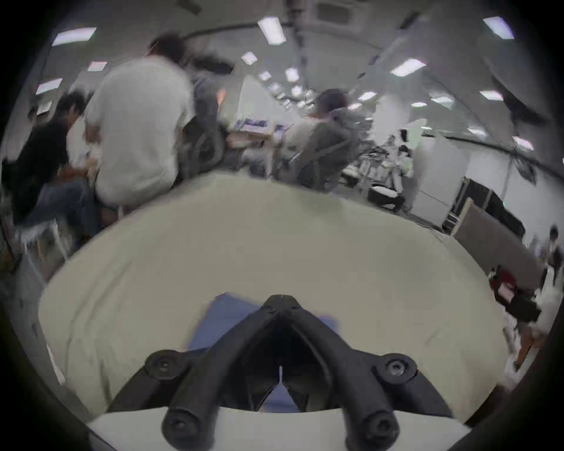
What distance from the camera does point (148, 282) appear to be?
11.18 inches

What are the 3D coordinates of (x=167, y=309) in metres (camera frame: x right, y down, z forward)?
(-0.223, 0.163, 0.249)

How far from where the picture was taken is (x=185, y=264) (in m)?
0.36

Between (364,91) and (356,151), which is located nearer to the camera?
(356,151)

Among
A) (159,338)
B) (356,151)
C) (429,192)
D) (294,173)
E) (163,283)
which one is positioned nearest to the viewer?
(159,338)

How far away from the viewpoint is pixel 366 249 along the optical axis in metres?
0.56

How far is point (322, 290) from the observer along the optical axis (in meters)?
0.37

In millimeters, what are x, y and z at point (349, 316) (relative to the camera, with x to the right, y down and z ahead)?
(145, 196, 312)

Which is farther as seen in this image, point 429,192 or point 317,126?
point 429,192

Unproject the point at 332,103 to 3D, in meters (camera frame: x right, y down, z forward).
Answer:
(0.293, -0.719, 0.779)

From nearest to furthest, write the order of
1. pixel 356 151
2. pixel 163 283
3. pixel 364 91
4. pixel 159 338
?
pixel 159 338 < pixel 163 283 < pixel 356 151 < pixel 364 91

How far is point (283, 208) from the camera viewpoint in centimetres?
71.3

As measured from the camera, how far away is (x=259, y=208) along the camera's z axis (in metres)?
0.67

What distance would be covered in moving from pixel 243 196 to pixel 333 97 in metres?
0.79

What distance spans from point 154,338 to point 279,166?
1277 mm

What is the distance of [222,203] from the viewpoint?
0.66 metres

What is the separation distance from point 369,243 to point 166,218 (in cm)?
75.8

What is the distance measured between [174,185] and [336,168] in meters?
1.05

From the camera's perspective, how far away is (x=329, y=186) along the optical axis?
1.21 meters

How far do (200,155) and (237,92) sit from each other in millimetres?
6034

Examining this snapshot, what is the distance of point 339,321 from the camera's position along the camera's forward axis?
299 millimetres

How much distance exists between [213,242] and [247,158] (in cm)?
124.0

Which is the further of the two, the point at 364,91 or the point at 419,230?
the point at 364,91
